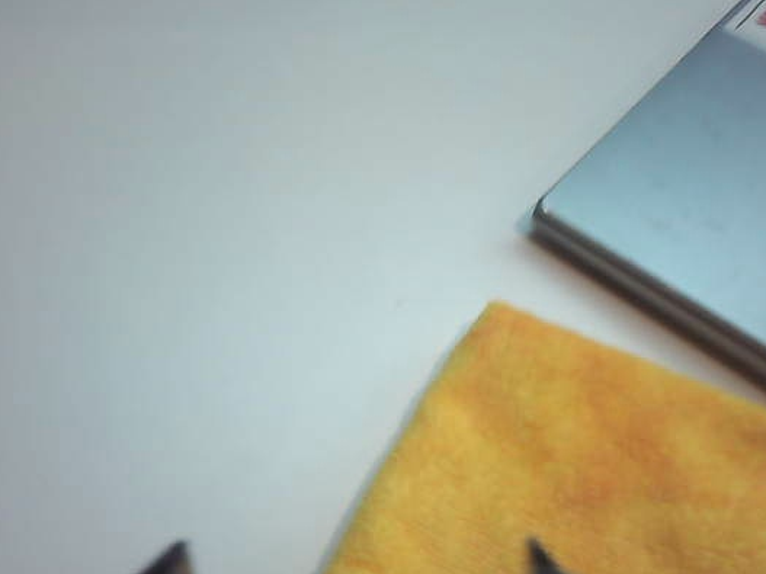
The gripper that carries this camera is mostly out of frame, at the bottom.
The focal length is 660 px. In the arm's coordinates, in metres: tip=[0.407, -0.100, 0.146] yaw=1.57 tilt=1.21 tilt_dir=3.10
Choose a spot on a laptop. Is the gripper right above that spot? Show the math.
Laptop: at (720, 205)
Going straight down, the gripper lands: below the image
Gap right in the image ≈ 0.159 m
Gap up in the image ≈ 0.203 m
Image right, in the arm's axes = (cos(yaw), sin(yaw)) = (cos(1.57), sin(1.57)) = (0.001, 1.000)
Image up, in the arm's axes = (-sin(yaw), cos(yaw)) = (-1.000, 0.001)
Move = gap right * image right + gap up * image up = 0.159 * (0.001, 1.000) + 0.203 * (-1.000, 0.001) = (-0.203, 0.159) m
Goal = tip + move = (0.407, -0.100) + (-0.203, 0.159) = (0.204, 0.059) m
Distance to move = sqrt((-0.203)^2 + 0.159^2) = 0.258 m
Lined up (within 0.02 m)? 0.258 >= 0.02, so no
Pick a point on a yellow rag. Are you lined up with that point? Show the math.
Yellow rag: at (704, 513)
Going straight down, the gripper lands: below the image
Gap right in the image ≈ 0.115 m
Gap up in the image ≈ 0.056 m
Image right, in the arm's axes = (cos(yaw), sin(yaw)) = (cos(1.57), sin(1.57)) = (0.001, 1.000)
Image up, in the arm's axes = (-sin(yaw), cos(yaw)) = (-1.000, 0.001)
Move = gap right * image right + gap up * image up = 0.115 * (0.001, 1.000) + 0.056 * (-1.000, 0.001) = (-0.056, 0.115) m
Goal = tip + move = (0.407, -0.100) + (-0.056, 0.115) = (0.351, 0.015) m
Distance to move = sqrt((-0.056)^2 + 0.115^2) = 0.128 m
Lined up (within 0.02 m)? 0.128 >= 0.02, so no
